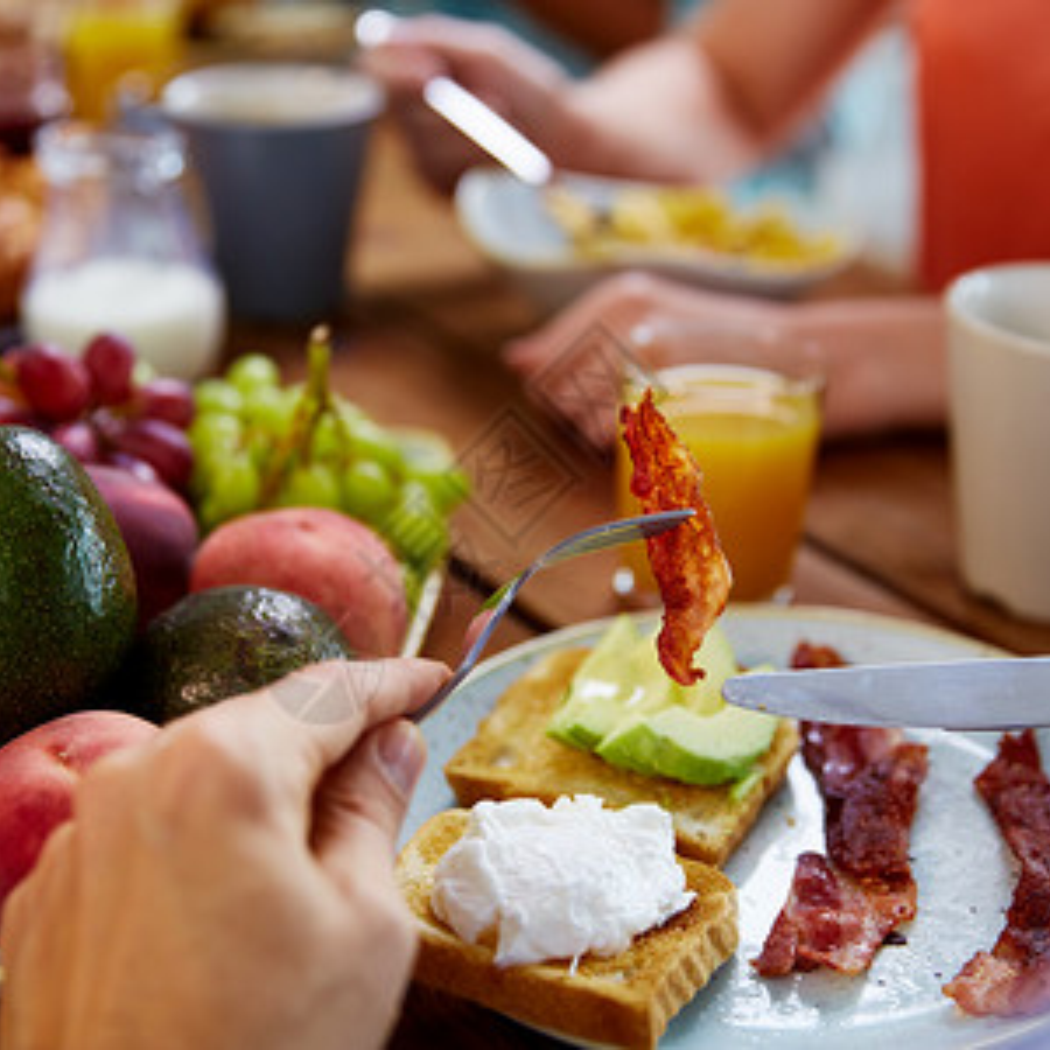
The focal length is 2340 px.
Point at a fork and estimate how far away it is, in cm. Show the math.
Pixel: (540, 565)
Edge pixels: (411, 715), (694, 512)
Span in the image = √((694 − 411)² + (715 − 512)²) = 348 px
Physical span ≈ 9.9 cm
Distance = focal length × physical span / span in the image = 2340 × 9.9 / 348 = 66.6 cm
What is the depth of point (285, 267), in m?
1.15
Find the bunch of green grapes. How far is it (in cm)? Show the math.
Pixel: (320, 460)
Edge pixels: (197, 411), (453, 509)
Span in the image = √((453 − 197)² + (509 − 411)²) = 274 px
Physical span ≈ 9.7 cm
Distance = focal length × physical span / span in the image = 2340 × 9.7 / 274 = 82.8 cm
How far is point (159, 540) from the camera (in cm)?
74.2
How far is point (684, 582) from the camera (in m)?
0.67
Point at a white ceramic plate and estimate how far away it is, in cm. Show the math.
Pixel: (572, 271)
Edge pixels: (456, 215), (848, 264)
Span in the image = √((848 − 456)² + (264 − 215)²) = 395 px
Physical span ≈ 19.4 cm
Distance = focal length × physical span / span in the image = 2340 × 19.4 / 395 = 114.9 cm
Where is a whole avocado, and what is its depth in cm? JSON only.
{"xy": [1, 596], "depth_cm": 63.9}
